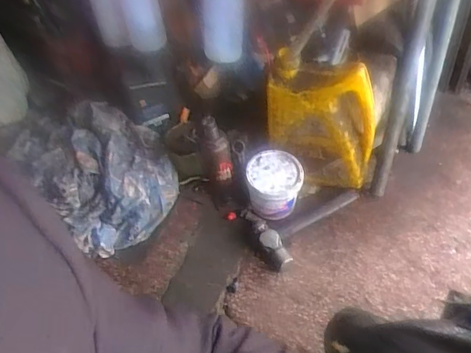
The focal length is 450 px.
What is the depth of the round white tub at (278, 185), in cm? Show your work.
Edge pixels: (274, 149), (274, 221)
True size: about 15.6 cm
Apparent size = 221 - 149 = 72 px
Distance = focal length * true size / apparent size = 450 * 15.6 / 72 = 97.5 cm
